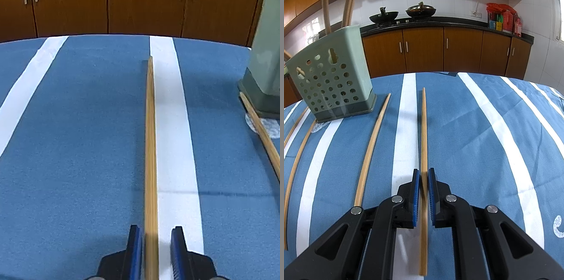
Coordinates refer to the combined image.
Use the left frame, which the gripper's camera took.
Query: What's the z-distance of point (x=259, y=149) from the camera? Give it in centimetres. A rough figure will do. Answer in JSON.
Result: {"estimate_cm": 17}
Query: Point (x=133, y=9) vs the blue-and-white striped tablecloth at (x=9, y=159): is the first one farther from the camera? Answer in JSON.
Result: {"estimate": true}
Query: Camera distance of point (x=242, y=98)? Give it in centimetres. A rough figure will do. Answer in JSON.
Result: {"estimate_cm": 21}
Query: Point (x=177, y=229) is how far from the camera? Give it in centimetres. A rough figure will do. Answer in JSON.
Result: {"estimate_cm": 11}
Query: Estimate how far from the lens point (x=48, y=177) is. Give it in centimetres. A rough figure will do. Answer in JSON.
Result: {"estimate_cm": 15}
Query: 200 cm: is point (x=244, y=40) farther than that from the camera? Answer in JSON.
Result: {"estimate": false}
